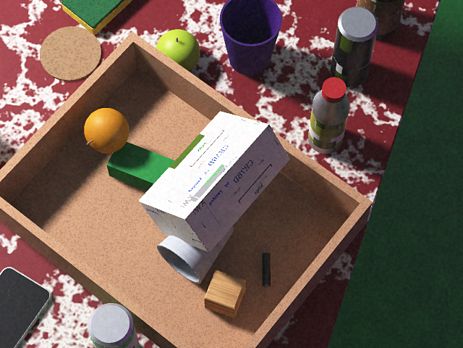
How far does the point at column 379, row 16 lie from the point of view of this shot in m? -> 1.61 meters.
How far from the camera would you say the box at column 215, row 180 is in m? -> 1.42 meters.
Tell me the distance between the camera and the bottle at column 329, row 117. Give it in m. -> 1.49 meters.
